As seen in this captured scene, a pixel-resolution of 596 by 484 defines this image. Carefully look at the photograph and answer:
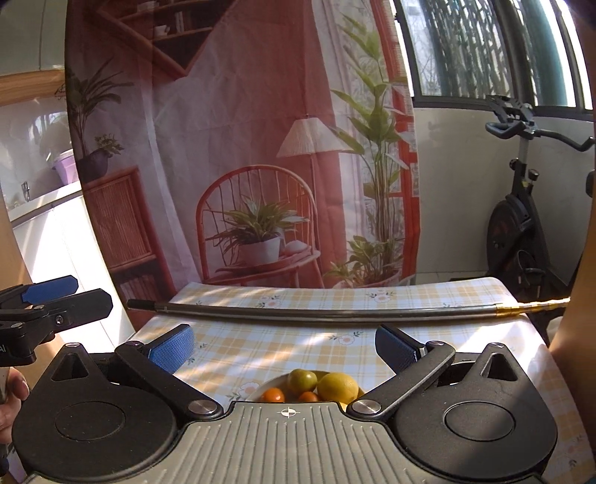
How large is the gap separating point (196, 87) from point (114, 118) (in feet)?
0.862

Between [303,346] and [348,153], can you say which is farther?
[348,153]

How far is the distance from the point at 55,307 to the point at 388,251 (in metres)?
1.142

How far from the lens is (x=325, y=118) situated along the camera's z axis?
840 millimetres

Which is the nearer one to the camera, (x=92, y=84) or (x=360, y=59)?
(x=92, y=84)

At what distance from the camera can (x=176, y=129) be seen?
0.717m

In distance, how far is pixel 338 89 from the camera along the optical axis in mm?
815

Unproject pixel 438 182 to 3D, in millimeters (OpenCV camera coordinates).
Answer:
(840, -425, 1319)

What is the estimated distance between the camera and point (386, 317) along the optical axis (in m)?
0.531

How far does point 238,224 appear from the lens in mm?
883

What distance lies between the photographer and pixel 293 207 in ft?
3.034

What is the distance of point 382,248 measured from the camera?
1.100 metres

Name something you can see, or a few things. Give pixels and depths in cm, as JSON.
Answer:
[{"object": "picture curtain", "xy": [242, 149], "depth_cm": 80.1}, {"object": "big yellow fruit", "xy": [337, 386], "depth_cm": 36.1}, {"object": "green fruit", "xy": [303, 380], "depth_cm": 39.3}, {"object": "table", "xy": [335, 354], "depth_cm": 49.3}, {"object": "exercise bike", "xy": [522, 231], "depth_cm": 85.0}, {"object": "long metal pole", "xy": [335, 314], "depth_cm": 56.5}]

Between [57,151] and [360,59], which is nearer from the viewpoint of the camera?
[360,59]

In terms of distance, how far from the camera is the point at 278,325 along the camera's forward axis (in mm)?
601

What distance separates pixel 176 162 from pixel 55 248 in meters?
0.843

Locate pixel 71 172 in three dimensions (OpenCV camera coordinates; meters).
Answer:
(-1.246, -0.513, 1.208)

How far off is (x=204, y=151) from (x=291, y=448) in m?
0.845
